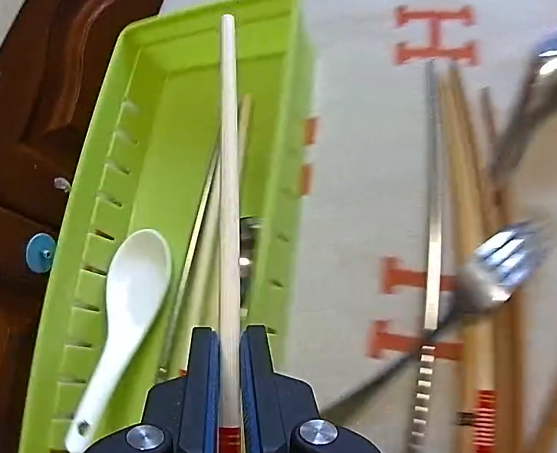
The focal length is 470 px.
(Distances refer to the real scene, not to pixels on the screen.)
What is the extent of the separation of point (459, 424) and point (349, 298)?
0.248 ft

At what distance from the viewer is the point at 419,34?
24.2 cm

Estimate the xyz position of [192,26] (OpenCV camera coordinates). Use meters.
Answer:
(-0.049, -0.119, 0.259)

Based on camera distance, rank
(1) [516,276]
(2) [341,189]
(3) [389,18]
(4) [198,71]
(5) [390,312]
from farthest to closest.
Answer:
(4) [198,71], (3) [389,18], (2) [341,189], (5) [390,312], (1) [516,276]

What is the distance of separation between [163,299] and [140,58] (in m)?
0.153

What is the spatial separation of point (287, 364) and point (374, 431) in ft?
0.169

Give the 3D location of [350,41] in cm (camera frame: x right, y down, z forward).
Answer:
(4.3, -10.6, 25.7)

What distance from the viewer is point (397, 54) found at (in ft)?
0.798

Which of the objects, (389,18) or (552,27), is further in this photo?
(389,18)

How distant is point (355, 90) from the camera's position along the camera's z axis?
9.65 inches

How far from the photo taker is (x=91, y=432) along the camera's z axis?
20.1 centimetres

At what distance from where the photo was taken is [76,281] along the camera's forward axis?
0.232 m

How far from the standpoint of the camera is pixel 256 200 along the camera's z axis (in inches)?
9.56

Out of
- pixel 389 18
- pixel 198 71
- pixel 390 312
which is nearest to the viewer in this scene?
pixel 390 312

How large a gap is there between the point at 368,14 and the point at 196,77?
0.380 ft

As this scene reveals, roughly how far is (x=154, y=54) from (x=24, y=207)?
0.195 m

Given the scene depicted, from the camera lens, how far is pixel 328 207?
22.9 centimetres

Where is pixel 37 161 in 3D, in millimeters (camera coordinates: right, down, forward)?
(-217, -60, 383)

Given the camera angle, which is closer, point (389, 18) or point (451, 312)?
point (451, 312)

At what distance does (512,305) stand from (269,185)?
0.114m

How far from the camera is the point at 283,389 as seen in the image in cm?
9.4

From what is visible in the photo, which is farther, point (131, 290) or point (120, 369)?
point (131, 290)

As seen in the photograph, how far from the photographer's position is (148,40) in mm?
272
